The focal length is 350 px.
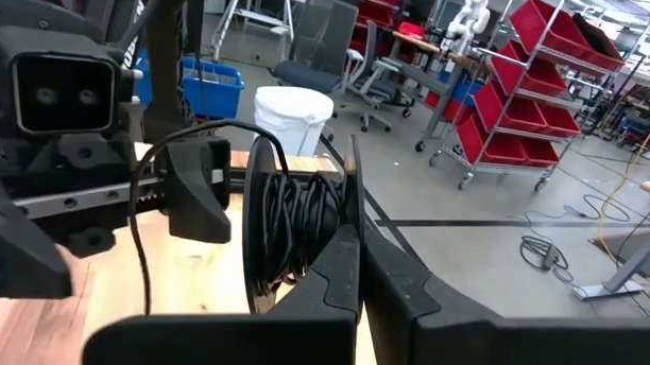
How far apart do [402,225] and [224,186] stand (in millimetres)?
2071

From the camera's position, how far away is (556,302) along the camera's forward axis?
1974mm

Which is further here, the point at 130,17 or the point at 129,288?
the point at 129,288

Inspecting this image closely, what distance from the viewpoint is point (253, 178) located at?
0.383 feet

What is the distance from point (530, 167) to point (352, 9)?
7.133 feet

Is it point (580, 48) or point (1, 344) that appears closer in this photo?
point (1, 344)

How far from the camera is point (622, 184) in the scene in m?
4.227

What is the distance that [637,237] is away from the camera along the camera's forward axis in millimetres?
2838

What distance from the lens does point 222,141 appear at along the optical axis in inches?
9.75

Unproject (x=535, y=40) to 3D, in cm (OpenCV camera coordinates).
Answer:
(154.6, -104.0, 248.5)

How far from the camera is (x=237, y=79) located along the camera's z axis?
2.055 metres

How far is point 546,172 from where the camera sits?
350.3cm

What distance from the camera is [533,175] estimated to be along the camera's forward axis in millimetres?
3743

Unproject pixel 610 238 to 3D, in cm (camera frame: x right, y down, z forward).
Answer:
(244.7, 47.9, 289.7)

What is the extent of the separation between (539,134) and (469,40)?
3.416 ft

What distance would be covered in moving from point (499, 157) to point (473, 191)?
368 mm
